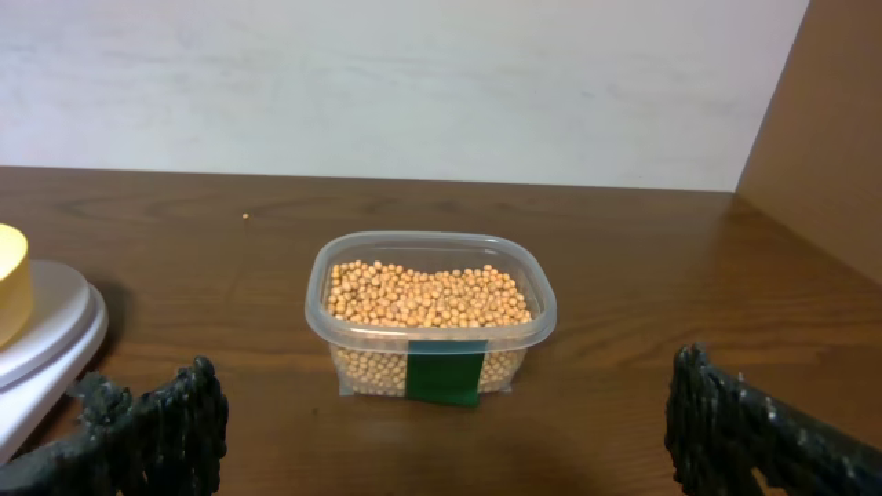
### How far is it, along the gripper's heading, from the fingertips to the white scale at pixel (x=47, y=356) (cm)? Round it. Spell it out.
fourteen centimetres

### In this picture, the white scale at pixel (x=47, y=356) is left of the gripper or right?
left

